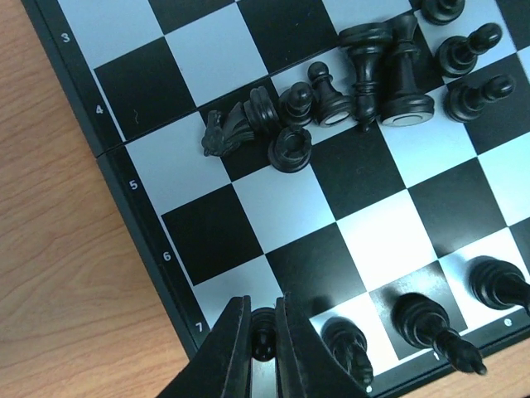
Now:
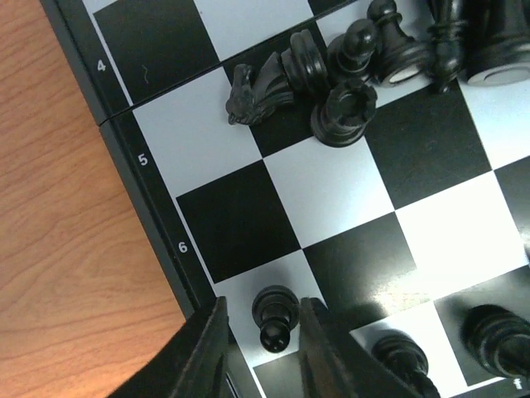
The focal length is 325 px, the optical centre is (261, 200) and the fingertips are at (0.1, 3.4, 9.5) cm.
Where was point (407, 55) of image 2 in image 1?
[336, 105]
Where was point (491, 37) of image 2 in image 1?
[394, 93]
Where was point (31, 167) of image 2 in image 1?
[31, 193]
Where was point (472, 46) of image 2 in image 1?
[383, 98]
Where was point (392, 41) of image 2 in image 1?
[326, 94]
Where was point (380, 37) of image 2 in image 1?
[315, 93]
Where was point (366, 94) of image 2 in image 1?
[303, 135]
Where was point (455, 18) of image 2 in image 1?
[369, 80]
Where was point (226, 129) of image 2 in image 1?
[202, 160]
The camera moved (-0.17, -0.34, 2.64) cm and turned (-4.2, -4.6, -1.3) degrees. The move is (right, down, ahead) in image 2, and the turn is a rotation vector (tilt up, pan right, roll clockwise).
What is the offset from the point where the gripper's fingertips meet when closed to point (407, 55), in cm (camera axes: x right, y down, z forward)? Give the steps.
Match in image 1: (336, 105)
Lens distortion: small
Without the rotation = (336, 105) rotated by (4.2, 4.6, 1.3) degrees = (369, 78)
Parallax in x = 369 − 407 = -38 px
Pixels from centre = 369 − 261 = 108 px
Depth = (focal length × move right − pixels from centre × move ahead) / parallax = (325 × (-0.17) − 108 × 2.64) / (-38) = (-55.25 − 285.12) / (-38) = -340.37 / (-38) = 9.0 cm
Right of the camera = (x − centre x) × depth / focal length = (407 − 261) × 9.0 / 325 = 4.0 cm
Down from the camera = (y − centre y) × depth / focal length = (55 − 200) × 9.0 / 325 = -4.0 cm
Offset = (right, down, depth) − fingertips = (4.0, -4.0, 9.0) − (0.1, 3.4, 9.5) = (3.9, -7.4, -0.5) cm
Is that point where the fingertips would close? no
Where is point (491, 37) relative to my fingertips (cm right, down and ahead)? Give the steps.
Match in image 1: (394, 93)
Lens distortion: small
Without the rotation = (394, 93) rotated by (4.2, 4.6, 1.3) degrees = (433, 65)
Parallax in x = 433 − 491 = -58 px
Pixels from centre = 433 − 261 = 172 px
Depth = (focal length × move right − pixels from centre × move ahead) / parallax = (325 × (-0.17) − 172 × 2.64) / (-58) = (-55.25 − 454.08) / (-58) = -509.33 / (-58) = 8.8 cm
Right of the camera = (x − centre x) × depth / focal length = (491 − 261) × 8.8 / 325 = 6.2 cm
Down from the camera = (y − centre y) × depth / focal length = (37 − 200) × 8.8 / 325 = -4.4 cm
Offset = (right, down, depth) − fingertips = (6.2, -4.4, 8.8) − (0.1, 3.4, 9.5) = (6.1, -7.8, -0.7) cm
Is that point where the fingertips would close? no
